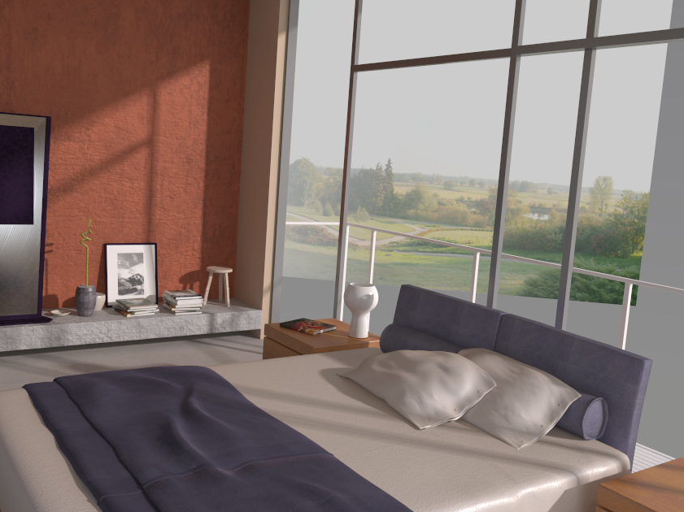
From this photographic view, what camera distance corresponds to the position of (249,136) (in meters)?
6.75

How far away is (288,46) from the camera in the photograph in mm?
6311

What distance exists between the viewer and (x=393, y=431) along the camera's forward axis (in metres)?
3.07

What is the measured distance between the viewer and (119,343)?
244 inches

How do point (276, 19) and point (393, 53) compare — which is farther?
point (393, 53)

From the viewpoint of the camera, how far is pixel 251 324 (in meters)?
6.57

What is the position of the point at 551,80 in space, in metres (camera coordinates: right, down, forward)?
(6.52, -5.49, 22.28)

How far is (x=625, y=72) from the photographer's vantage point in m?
22.0

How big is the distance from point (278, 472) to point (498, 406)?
3.68 ft

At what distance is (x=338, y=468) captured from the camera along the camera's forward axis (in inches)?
104

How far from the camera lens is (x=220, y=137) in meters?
6.73

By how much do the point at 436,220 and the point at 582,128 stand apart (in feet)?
63.7

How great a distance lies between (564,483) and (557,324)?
55.5 inches

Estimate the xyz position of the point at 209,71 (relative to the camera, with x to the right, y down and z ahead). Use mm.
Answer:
(-1208, -1681, 6580)

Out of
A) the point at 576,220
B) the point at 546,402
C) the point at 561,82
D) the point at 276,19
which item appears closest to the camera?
the point at 546,402

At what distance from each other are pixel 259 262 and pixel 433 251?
17115mm

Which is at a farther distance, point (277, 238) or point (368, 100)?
point (368, 100)

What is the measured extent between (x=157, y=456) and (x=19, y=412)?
80 centimetres

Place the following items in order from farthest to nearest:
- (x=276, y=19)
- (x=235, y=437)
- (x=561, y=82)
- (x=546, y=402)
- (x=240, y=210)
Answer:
1. (x=561, y=82)
2. (x=240, y=210)
3. (x=276, y=19)
4. (x=546, y=402)
5. (x=235, y=437)

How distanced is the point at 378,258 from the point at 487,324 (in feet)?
64.6

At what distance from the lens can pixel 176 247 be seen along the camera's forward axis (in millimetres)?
6660

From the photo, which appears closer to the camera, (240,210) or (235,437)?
(235,437)

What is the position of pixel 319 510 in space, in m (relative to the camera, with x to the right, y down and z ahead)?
(-0.07, 0.80, 2.28)
